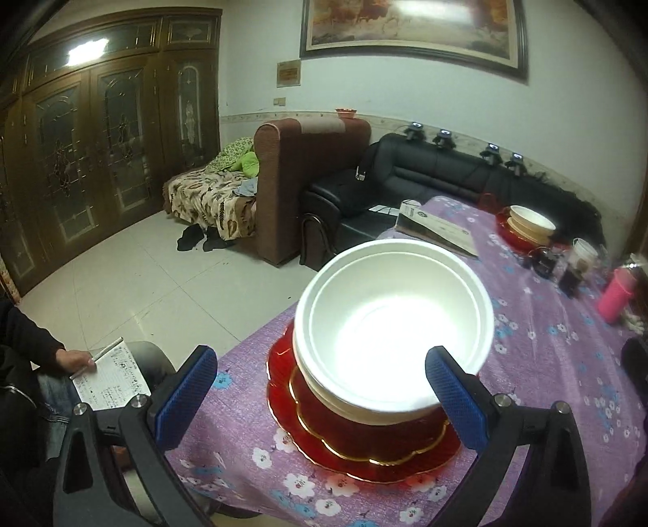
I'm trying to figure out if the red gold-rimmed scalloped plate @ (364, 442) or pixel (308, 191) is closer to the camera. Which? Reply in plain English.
Between the red gold-rimmed scalloped plate @ (364, 442) and pixel (308, 191), the lens is nearest to the red gold-rimmed scalloped plate @ (364, 442).
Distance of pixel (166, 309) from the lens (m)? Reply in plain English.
Pixel (166, 309) has a depth from the camera of 1.25 m.
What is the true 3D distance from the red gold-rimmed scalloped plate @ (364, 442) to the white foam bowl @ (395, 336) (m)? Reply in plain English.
A string stretched from the red gold-rimmed scalloped plate @ (364, 442) to the white foam bowl @ (395, 336) would measure 0.09 m.
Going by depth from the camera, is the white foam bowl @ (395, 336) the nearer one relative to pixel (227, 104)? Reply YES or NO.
YES.
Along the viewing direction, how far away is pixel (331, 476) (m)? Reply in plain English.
From the viewpoint of this photo, pixel (331, 476) is 0.15 m away.
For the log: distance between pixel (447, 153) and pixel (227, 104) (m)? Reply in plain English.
A straight line from pixel (447, 153) to pixel (227, 104) would be 2.64 m long.
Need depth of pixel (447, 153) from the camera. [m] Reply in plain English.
The camera sees pixel (447, 153) at a depth of 1.33 m.
